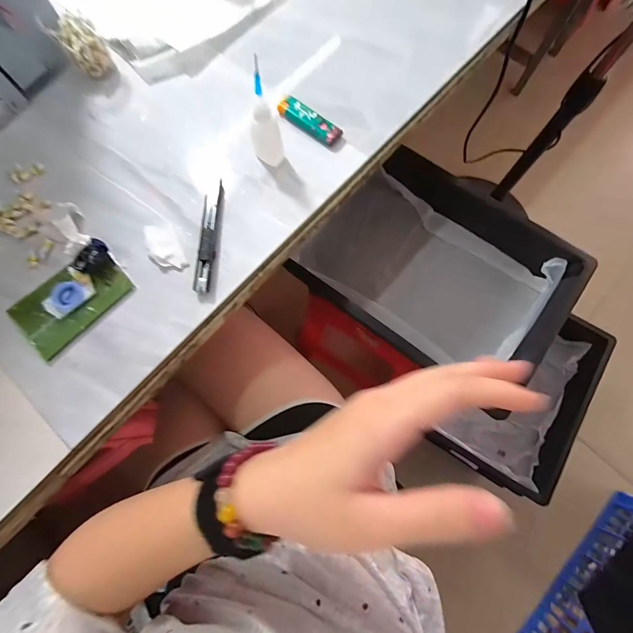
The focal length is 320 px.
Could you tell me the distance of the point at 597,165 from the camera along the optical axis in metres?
1.213

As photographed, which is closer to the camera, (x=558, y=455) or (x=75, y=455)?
(x=75, y=455)

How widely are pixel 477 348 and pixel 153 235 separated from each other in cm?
54.5

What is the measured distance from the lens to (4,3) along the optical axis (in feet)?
1.024

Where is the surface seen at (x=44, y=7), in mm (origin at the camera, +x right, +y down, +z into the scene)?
(-288, -327, 343)

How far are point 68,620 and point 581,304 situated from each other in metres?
1.371

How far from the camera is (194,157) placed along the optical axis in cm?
36.0

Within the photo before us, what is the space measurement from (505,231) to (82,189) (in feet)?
2.052

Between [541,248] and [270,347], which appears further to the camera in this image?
[541,248]

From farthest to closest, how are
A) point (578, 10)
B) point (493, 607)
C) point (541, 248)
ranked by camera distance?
point (578, 10), point (493, 607), point (541, 248)

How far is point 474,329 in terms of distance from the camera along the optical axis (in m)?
0.595

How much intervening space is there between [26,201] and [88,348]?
175 millimetres

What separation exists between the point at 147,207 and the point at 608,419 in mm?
1308

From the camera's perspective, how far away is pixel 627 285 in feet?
3.366

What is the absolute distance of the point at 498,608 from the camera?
972mm

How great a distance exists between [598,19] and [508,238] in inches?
51.84

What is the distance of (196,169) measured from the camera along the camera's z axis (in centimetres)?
35.2

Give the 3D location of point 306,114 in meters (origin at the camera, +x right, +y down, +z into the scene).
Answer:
(-0.011, -0.222, 0.357)

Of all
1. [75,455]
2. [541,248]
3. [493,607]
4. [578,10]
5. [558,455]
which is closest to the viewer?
[75,455]

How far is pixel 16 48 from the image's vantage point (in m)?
0.344

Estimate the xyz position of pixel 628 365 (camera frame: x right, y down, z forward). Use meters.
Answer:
(0.952, 0.148, 0.989)

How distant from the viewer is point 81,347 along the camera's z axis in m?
0.299

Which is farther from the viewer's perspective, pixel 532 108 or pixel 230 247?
pixel 532 108
